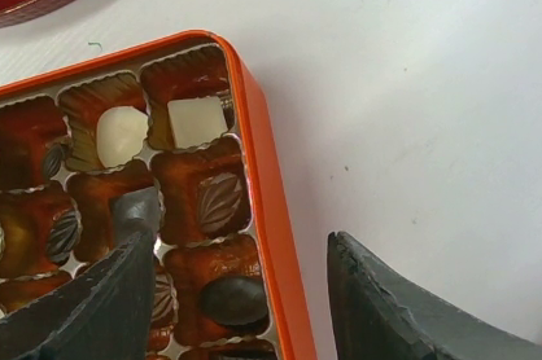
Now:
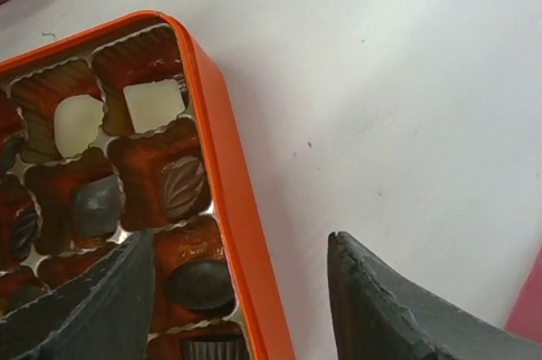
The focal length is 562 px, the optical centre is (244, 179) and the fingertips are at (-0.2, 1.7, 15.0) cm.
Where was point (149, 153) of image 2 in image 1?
[188, 167]
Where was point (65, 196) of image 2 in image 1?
[104, 204]
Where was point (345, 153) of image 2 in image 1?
[381, 179]
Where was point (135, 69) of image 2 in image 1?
[180, 84]
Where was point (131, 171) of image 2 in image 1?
[170, 184]
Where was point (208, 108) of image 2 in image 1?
[251, 127]
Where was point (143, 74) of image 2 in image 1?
[187, 89]
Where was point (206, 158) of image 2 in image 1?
[248, 176]
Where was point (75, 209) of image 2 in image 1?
[113, 217]
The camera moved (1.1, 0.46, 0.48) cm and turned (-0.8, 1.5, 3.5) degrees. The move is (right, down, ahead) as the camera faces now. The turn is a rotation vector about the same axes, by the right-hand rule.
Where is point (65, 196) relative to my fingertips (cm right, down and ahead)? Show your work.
In image 1: (104, 204)
Lens distortion: small
Without the rotation = (104, 204) rotated by (0.8, -1.5, -3.5) degrees = (90, 205)
Parallax in x = 90 − 65 = 25 px
Pixels from centre = 90 − 244 = -154 px
Depth = (focal length × move right − pixels from centre × move ahead) / parallax = (562 × 1.1 − (-154) × 0.48) / 25 = (618.2 − (-73.92)) / 25 = 692.12 / 25 = 27.7 cm
Right of the camera = (x − centre x) × depth / focal length = (65 − 244) × 27.7 / 562 = -8.8 cm
Down from the camera = (y − centre y) × depth / focal length = (196 − 179) × 27.7 / 562 = 0.8 cm
From the fingertips = (right, down, depth) − fingertips = (-8.8, 0.8, 27.7) − (-0.2, 1.7, 15.0) = (-8.6, -0.9, 12.7) cm
Between the fingers? no
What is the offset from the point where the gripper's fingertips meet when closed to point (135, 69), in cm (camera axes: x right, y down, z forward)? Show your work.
In image 1: (180, 84)
Lens distortion: small
Without the rotation = (180, 84) rotated by (0.8, -1.5, -3.5) degrees = (159, 80)
Parallax in x = 159 − 135 = 24 px
Pixels from centre = 159 − 244 = -85 px
Depth = (focal length × move right − pixels from centre × move ahead) / parallax = (562 × 1.1 − (-85) × 0.48) / 24 = (618.2 − (-40.8)) / 24 = 659 / 24 = 27.5 cm
Right of the camera = (x − centre x) × depth / focal length = (135 − 244) × 27.5 / 562 = -5.3 cm
Down from the camera = (y − centre y) × depth / focal length = (69 − 179) × 27.5 / 562 = -5.4 cm
From the fingertips = (right, down, depth) − fingertips = (-5.3, -5.4, 27.5) − (-0.2, 1.7, 15.0) = (-5.1, -7.1, 12.5) cm
Between the fingers? no
